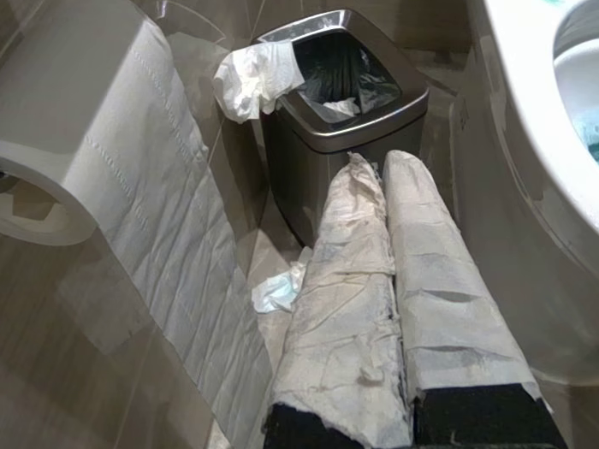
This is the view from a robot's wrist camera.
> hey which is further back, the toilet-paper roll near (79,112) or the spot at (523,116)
spot at (523,116)
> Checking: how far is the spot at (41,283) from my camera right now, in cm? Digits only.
35.4
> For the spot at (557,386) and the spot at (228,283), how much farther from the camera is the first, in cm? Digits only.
33.4
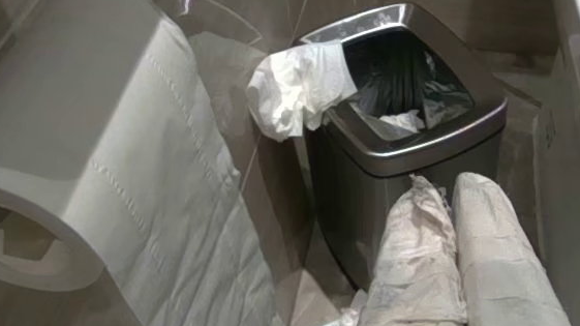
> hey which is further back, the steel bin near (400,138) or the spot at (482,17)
spot at (482,17)
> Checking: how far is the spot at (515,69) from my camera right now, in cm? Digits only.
116.3
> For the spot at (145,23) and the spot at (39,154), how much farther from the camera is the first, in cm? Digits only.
3.8
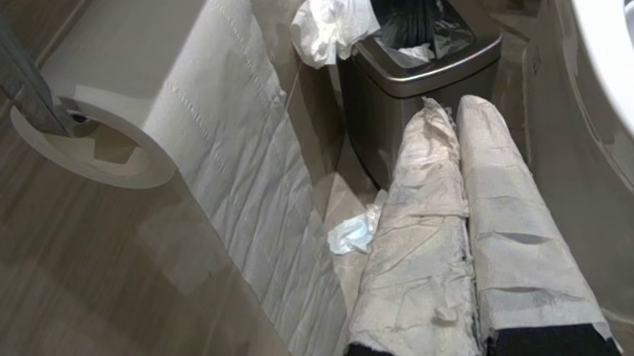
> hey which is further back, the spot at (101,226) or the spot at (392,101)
spot at (392,101)
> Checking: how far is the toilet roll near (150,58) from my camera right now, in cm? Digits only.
22.9
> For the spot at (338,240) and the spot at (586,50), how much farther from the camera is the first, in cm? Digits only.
39.4
